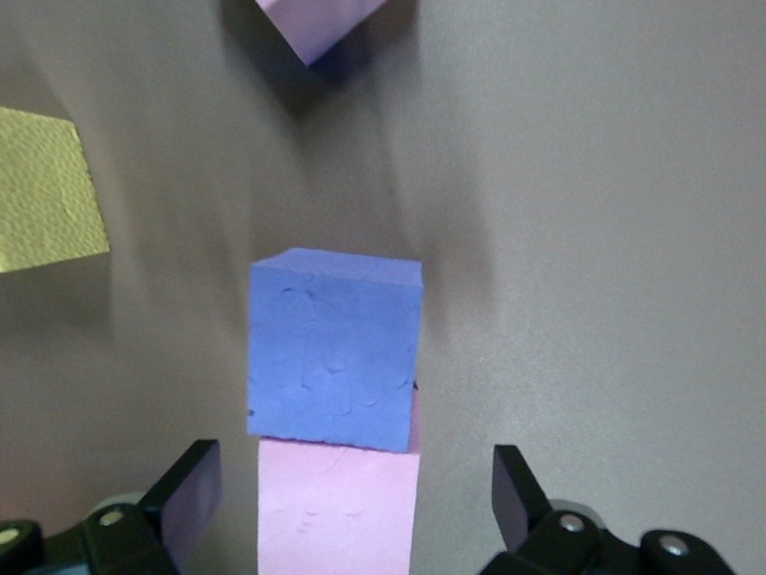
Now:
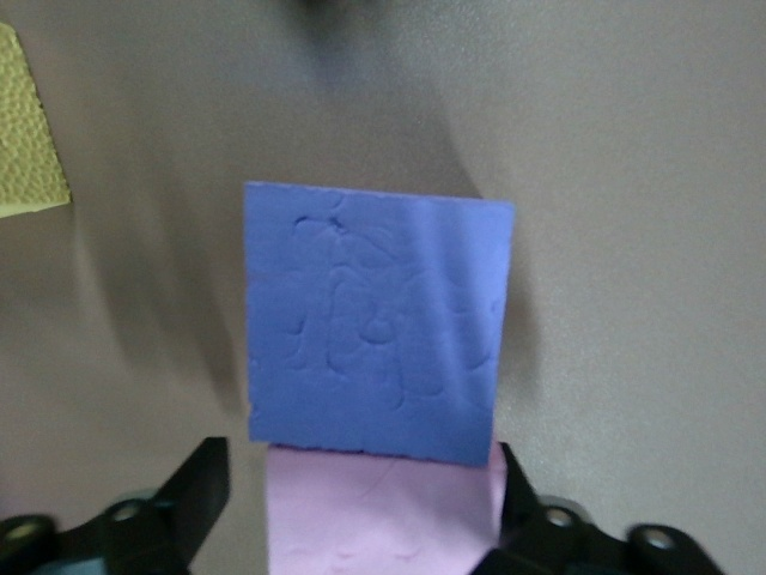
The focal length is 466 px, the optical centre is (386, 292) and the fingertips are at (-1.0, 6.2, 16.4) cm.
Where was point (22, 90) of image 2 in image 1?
[78, 168]
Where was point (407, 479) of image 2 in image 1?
[354, 460]
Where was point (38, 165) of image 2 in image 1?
[89, 226]
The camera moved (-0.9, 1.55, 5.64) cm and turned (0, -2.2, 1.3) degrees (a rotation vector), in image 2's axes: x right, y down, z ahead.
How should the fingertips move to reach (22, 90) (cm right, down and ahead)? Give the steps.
Match in image 1: (78, 168)
Lens distortion: small
Without the rotation = (78, 168) rotated by (0, 2.2, -1.3) degrees = (100, 178)
Disparity in y = 178 - 90 = 88 px
Pixels from centre = 178 - 292 = -114 px
Depth = (focal length * move down - pixels from centre * move ahead) / disparity = (466 * 1.55 - (-114) * 5.64) / 88 = (722.3 - (-642.96)) / 88 = 1365.26 / 88 = 15.5 cm
Right of the camera ≈ -12.3 cm
Down from the camera ≈ -6.8 cm
Offset = (right, down, depth) - fingertips = (-12.3, -6.8, 15.5) - (-1.0, 6.2, 16.4) = (-11.3, -13.0, -0.9) cm
Between the fingers? no
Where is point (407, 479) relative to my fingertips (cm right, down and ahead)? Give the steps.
Match in image 1: (354, 460)
Lens distortion: small
Without the rotation = (354, 460) rotated by (0, 2.2, -1.3) degrees = (376, 460)
Disparity in x = 376 - 407 = -31 px
Pixels from centre = 376 - 386 = -10 px
Depth = (focal length * move right - pixels from centre * move ahead) / disparity = (466 * (-0.9) - (-10) * 5.64) / (-31) = (-419.4 - (-56.4)) / (-31) = -363 / (-31) = 11.7 cm
Right of the camera = (x - centre x) * depth / focal length = (407 - 386) * 11.7 / 466 = 0.5 cm
Down from the camera = (y - centre y) * depth / focal length = (479 - 292) * 11.7 / 466 = 4.7 cm
Offset = (right, down, depth) - fingertips = (0.5, 4.7, 11.7) - (-1.0, 6.2, 16.4) = (1.5, -1.5, -4.7) cm
Between the fingers? no
